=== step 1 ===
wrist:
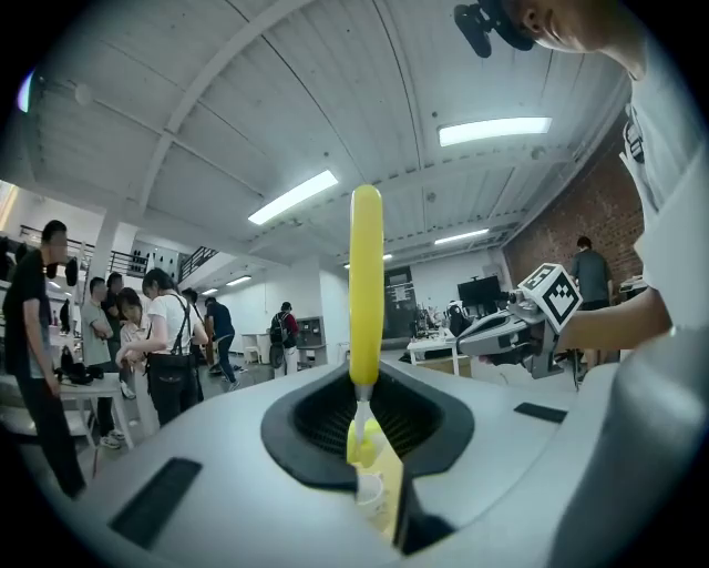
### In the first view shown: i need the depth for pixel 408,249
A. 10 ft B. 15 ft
B.

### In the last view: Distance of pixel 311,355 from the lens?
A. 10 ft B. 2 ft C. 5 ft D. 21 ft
A.

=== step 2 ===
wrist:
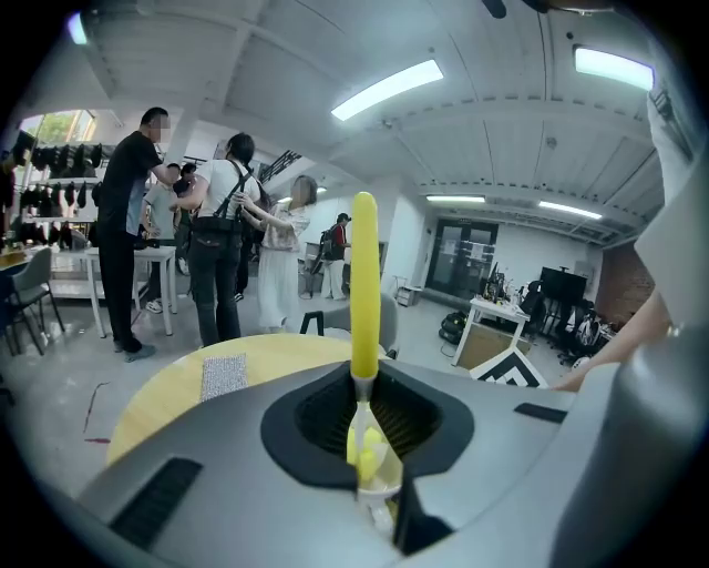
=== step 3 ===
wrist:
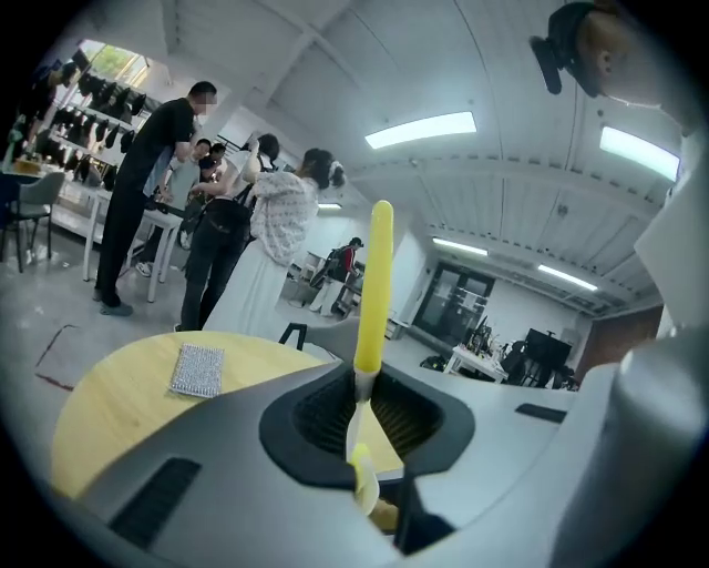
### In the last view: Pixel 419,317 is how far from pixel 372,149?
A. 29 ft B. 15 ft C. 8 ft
B.

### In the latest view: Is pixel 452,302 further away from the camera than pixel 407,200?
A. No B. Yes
B.

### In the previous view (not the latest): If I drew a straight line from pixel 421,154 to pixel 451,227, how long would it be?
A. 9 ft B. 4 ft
A.

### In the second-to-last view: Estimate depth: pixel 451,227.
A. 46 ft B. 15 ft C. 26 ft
B.

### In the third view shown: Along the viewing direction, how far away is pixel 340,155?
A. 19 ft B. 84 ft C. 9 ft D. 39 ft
C.

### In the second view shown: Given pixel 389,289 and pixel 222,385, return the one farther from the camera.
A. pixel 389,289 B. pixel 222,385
A.

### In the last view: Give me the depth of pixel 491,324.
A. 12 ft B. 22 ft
A.

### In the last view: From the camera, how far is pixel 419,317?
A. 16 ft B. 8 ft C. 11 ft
A.

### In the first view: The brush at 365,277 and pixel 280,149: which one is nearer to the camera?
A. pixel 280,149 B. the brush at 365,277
B.

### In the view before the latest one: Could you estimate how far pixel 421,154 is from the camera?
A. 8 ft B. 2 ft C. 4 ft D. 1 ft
A.

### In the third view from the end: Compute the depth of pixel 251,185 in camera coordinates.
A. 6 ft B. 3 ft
A.

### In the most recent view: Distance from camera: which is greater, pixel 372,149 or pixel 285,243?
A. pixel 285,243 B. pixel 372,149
B.

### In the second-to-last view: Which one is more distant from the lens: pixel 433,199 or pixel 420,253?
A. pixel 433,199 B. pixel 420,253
B.

